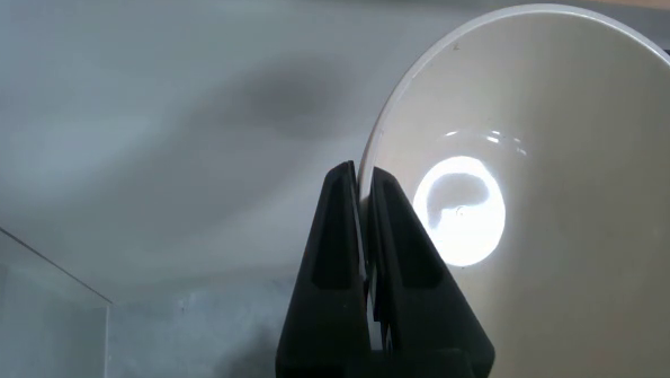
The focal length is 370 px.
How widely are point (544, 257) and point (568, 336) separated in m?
0.04

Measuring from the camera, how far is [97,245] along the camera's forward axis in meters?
0.35

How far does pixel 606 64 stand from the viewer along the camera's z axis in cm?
13.9

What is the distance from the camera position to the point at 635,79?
0.456 ft

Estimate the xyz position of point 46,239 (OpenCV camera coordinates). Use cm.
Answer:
(-24.8, 4.4, 31.2)

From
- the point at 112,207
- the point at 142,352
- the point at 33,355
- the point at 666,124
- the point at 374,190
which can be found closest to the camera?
the point at 374,190

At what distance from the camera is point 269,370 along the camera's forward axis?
73.3cm

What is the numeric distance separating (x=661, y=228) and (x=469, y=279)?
3.06 inches

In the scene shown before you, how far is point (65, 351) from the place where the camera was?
499 millimetres

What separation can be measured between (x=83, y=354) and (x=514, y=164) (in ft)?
2.19

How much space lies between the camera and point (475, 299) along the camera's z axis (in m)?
0.17

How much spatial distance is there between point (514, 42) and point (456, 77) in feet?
0.07

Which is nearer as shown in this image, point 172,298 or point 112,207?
point 112,207

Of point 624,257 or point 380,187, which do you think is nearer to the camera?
point 380,187

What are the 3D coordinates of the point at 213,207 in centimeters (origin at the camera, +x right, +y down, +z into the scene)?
(-11.0, 1.6, 33.3)

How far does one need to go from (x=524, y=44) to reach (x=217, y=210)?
282mm

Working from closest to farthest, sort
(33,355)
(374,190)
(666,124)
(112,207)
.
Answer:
1. (374,190)
2. (666,124)
3. (112,207)
4. (33,355)

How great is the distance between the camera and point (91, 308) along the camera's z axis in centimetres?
59.6

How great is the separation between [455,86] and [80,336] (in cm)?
64.8

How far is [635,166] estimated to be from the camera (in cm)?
15.3

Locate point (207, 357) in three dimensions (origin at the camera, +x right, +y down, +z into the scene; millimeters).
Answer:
(-246, 324, 702)

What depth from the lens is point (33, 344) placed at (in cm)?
41.3
